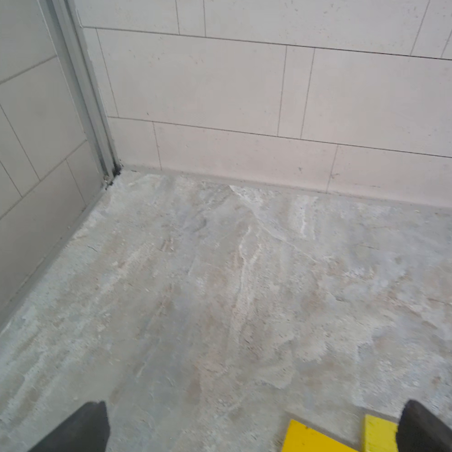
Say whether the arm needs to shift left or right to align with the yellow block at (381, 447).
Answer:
right
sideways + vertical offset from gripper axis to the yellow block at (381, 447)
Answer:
right: 4.2 in, down: 6.8 in
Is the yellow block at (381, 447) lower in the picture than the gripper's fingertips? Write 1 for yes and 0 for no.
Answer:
1
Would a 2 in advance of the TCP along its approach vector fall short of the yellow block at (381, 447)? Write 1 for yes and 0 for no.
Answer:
1
